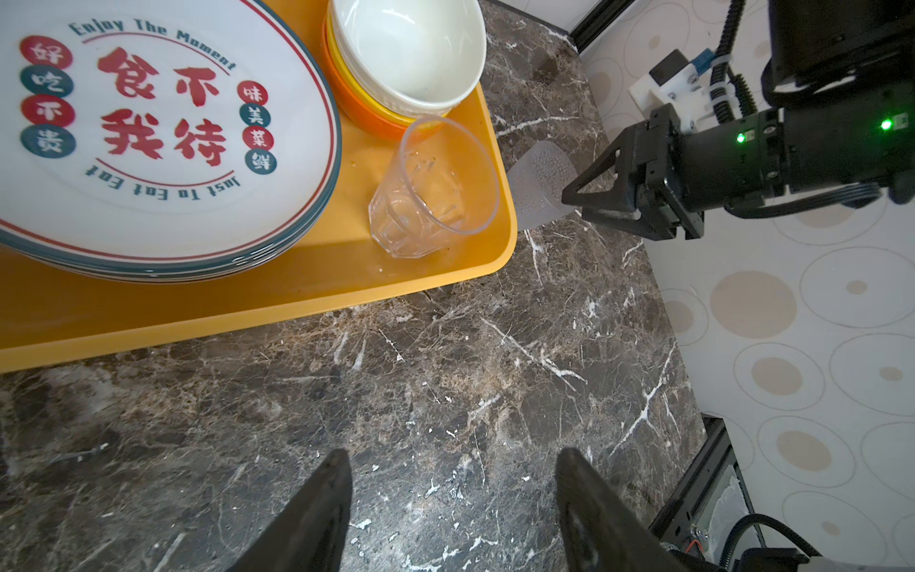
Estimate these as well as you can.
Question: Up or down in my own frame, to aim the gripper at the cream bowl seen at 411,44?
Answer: It's up in the gripper's frame.

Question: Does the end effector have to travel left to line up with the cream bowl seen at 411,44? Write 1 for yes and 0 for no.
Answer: 1

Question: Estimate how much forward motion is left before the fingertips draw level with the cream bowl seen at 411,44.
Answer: About 26.7cm, forward only.

